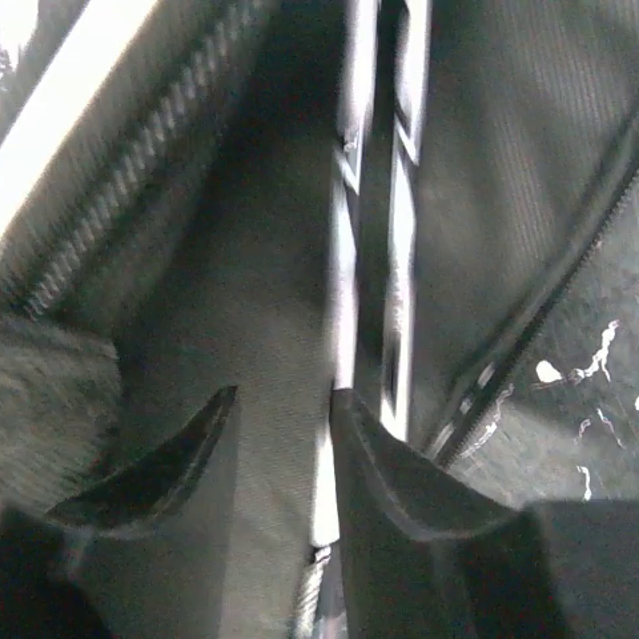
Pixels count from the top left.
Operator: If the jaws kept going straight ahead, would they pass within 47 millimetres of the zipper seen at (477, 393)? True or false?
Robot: False
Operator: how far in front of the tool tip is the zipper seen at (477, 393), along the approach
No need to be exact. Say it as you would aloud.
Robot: Nineteen millimetres
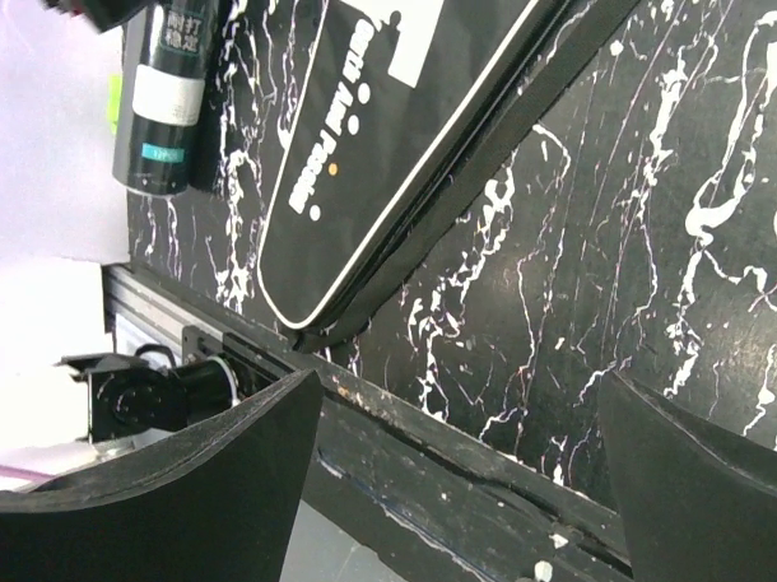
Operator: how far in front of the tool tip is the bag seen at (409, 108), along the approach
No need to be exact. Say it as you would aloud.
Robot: Two hundred fifty-five millimetres
